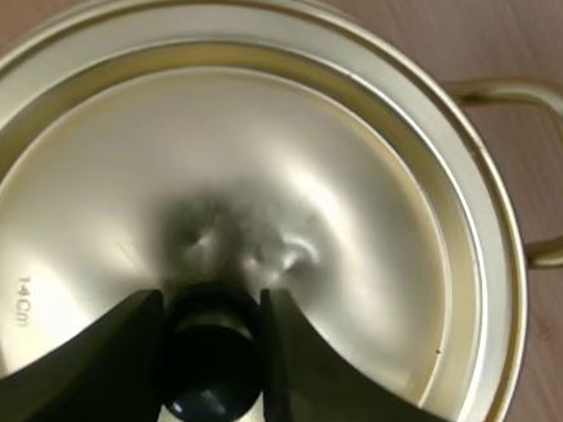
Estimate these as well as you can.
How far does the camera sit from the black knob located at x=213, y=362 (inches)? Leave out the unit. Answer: 4.6
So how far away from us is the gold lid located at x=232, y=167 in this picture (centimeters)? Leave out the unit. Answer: 13.8
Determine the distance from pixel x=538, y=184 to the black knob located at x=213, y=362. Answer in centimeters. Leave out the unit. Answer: 16.5
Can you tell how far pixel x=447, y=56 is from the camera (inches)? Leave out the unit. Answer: 8.0
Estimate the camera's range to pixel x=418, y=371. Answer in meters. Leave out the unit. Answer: 0.148
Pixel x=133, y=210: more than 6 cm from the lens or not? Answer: yes
